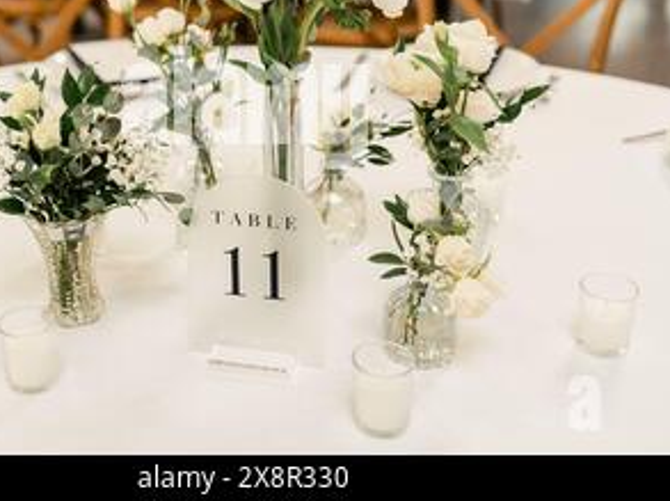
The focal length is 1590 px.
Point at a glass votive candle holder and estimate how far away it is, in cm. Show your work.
Location: (383, 387)
Endpoints: (383, 342), (383, 435)
Span in pixels = 435 - 342 = 93 px
True span ≈ 6.9 cm
Distance from the camera = focal length · true span / span in pixels = 1590 · 6.9 / 93 = 118.0 cm
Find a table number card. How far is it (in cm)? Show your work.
Location: (257, 268)
Endpoints: (241, 179), (273, 351)
Span in pixels = √((273 - 241)² + (351 - 179)²) = 175 px
True span ≈ 13.8 cm
Distance from the camera = focal length · true span / span in pixels = 1590 · 13.8 / 175 = 125.4 cm
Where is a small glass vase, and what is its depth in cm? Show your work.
Location: (284, 129)
Endpoints: (284, 74), (286, 181)
Span in pixels = √((286 - 284)² + (181 - 74)²) = 107 px
True span ≈ 9.1 cm
Distance from the camera = focal length · true span / span in pixels = 1590 · 9.1 / 107 = 135.2 cm
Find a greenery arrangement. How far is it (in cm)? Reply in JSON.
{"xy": [56, 156], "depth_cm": 123.0}
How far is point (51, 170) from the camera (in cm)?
122.8
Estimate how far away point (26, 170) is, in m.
1.23
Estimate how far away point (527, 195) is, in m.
1.56
